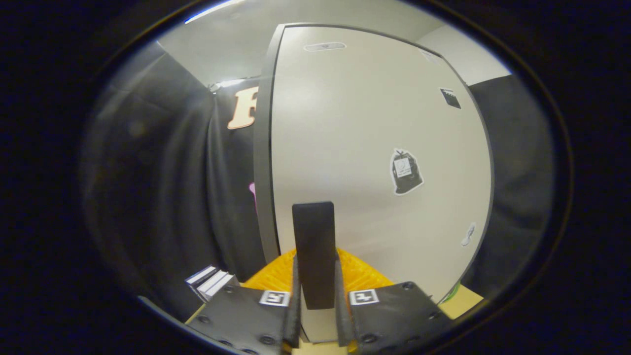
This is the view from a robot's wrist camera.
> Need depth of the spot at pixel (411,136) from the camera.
Looks like 6in.
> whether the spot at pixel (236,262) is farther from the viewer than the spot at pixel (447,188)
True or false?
True
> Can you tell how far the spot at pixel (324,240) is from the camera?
It's 5in away.
